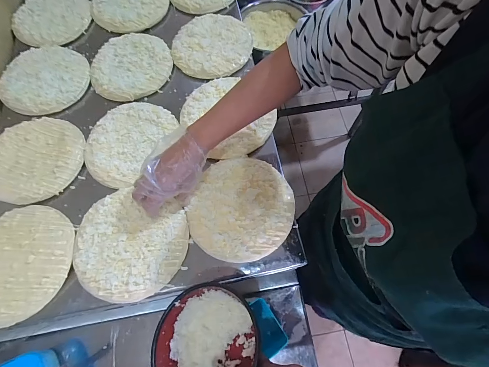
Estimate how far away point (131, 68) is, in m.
0.643
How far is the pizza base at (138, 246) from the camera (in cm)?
47.2
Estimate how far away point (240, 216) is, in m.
0.484
